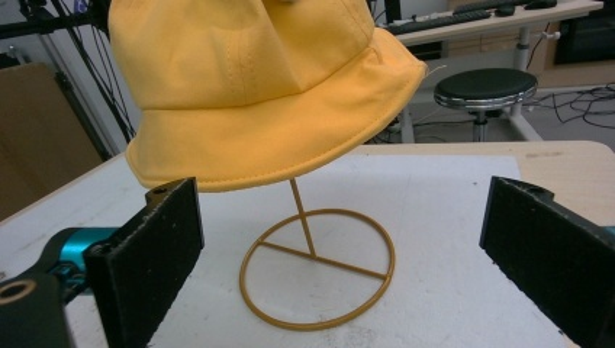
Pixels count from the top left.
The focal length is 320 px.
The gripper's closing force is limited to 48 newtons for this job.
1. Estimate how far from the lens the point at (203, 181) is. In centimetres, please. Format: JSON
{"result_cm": 16}
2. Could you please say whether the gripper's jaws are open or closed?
Wide open
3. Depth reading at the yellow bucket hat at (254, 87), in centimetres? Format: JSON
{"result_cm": 17}
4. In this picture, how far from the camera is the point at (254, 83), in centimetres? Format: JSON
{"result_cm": 16}
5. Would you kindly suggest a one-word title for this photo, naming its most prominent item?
Hat
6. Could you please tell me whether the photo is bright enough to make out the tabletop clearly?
Yes, the scene is lit well enough to see the tabletop clearly.
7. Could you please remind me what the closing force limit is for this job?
The closing force limit is 48 newtons.
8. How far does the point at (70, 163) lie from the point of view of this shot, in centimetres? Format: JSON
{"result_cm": 188}
